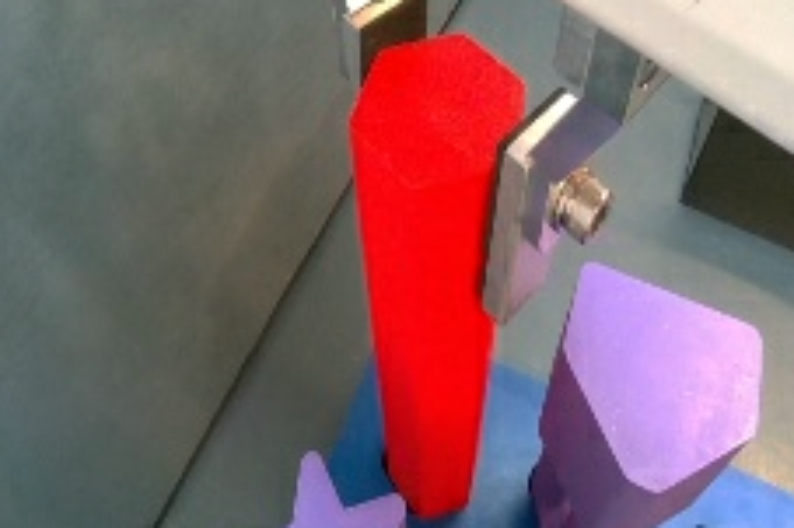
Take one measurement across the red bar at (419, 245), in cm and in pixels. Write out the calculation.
Actual span ~ 13.2 cm
Opposite edges: (390, 468), (448, 35)
Apparent span = sqrt((448 - 390)**2 + (468 - 35)**2) = 437 px
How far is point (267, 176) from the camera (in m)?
0.34
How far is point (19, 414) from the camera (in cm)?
24.5
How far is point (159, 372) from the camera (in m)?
0.29
